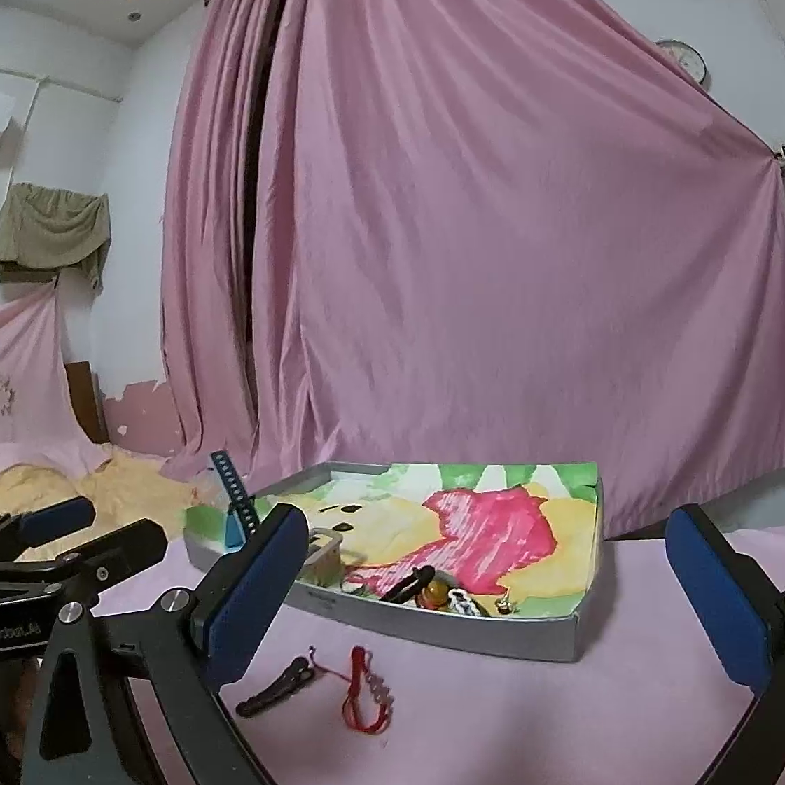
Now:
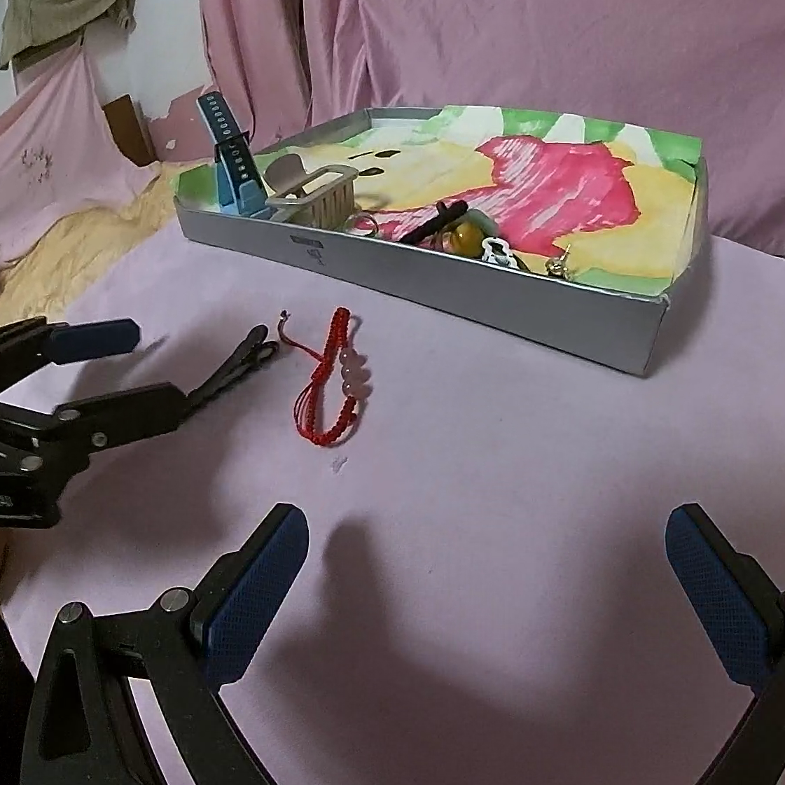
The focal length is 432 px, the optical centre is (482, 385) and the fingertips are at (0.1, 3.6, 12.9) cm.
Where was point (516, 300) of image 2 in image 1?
[479, 634]
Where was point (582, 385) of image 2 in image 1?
[534, 677]
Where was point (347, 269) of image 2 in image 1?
[353, 618]
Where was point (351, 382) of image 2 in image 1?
[378, 695]
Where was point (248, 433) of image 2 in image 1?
[309, 727]
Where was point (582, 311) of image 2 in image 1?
[525, 635]
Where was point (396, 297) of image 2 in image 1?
[391, 636]
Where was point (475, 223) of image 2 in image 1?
[441, 580]
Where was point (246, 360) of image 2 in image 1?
[294, 680]
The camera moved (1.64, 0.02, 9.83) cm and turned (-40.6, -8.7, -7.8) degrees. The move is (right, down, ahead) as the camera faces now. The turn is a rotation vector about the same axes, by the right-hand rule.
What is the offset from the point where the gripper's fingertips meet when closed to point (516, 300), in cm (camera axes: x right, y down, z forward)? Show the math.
Match in image 1: (479, 634)
Lens distortion: too large to triangulate
Depth by eye: about 15.9 cm
Right of the camera = (x - centre x) * depth / focal length = (516 - 482) * 15.9 / 432 = 1.3 cm
Down from the camera = (y - centre y) * depth / focal length = (300 - 385) * 15.9 / 432 = -3.1 cm
From the fingertips = (right, down, depth) - fingertips = (1.3, -3.1, 15.9) - (0.1, 3.6, 12.9) = (1.2, -6.7, 3.0) cm
Would closing now pinch that exact spot? no
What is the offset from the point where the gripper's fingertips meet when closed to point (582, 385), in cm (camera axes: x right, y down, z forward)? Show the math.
Match in image 1: (534, 677)
Lens distortion: too large to triangulate
Depth by eye: about 16.1 cm
Right of the camera = (x - centre x) * depth / focal length = (582 - 482) * 16.1 / 432 = 3.7 cm
Down from the camera = (y - centre y) * depth / focal length = (385 - 385) * 16.1 / 432 = 0.0 cm
From the fingertips = (right, down, depth) - fingertips = (3.7, 0.0, 16.1) - (0.1, 3.6, 12.9) = (3.6, -3.6, 3.2) cm
Would closing now pinch that exact spot? no
